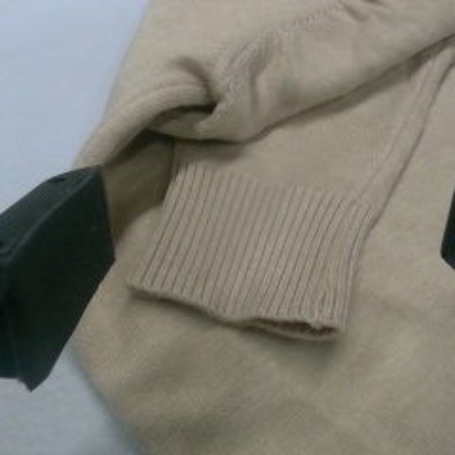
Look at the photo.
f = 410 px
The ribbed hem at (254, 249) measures 7.6 centimetres across.
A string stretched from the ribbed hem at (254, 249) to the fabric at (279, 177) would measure 3.8 centimetres.
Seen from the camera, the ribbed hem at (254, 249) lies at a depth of 16.3 centimetres.
